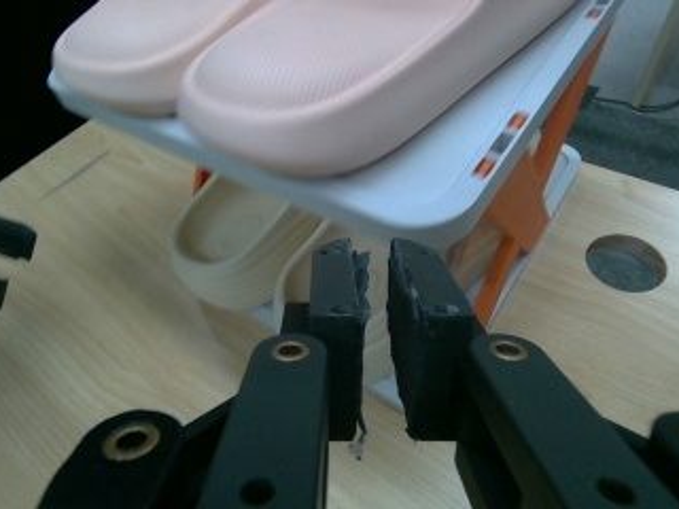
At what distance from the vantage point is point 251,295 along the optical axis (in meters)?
0.310

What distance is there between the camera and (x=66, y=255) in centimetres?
40.3

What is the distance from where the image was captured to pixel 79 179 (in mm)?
468

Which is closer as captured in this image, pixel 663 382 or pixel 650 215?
pixel 663 382

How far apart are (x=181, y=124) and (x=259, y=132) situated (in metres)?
0.057

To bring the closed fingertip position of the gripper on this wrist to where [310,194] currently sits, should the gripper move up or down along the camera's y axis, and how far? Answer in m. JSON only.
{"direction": "up", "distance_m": 0.027}

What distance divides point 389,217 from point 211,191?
0.218m

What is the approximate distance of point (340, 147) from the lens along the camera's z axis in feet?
0.504

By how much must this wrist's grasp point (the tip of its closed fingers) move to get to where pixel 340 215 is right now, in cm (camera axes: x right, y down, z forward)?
(-0.7, -2.0, 4.6)

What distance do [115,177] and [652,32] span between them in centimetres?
177.4

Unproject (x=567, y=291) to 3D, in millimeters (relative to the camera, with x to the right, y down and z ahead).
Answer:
(155, 25, 313)

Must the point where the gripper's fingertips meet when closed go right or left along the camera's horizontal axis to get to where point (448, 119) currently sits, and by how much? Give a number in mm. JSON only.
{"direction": "right", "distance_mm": 34}

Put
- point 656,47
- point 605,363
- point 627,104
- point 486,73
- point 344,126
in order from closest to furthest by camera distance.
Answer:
point 344,126 → point 486,73 → point 605,363 → point 656,47 → point 627,104

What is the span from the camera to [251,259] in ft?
0.960

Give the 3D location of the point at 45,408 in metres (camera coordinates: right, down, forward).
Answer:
(-0.203, 0.107, 0.315)

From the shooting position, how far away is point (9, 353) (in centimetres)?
34.8

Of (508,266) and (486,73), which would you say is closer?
(486,73)

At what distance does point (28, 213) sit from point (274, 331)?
30.4 centimetres

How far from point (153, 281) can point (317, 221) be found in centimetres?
15.0

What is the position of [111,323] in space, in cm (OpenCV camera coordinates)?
(-17.5, 5.3, 35.1)

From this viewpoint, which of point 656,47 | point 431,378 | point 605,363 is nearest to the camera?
point 431,378

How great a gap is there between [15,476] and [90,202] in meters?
0.249

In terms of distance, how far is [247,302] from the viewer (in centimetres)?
31.4

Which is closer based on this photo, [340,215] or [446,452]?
[340,215]

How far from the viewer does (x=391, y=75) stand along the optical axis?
14.9 centimetres

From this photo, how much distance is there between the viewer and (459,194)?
150 millimetres

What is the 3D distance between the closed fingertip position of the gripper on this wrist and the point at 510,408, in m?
0.057
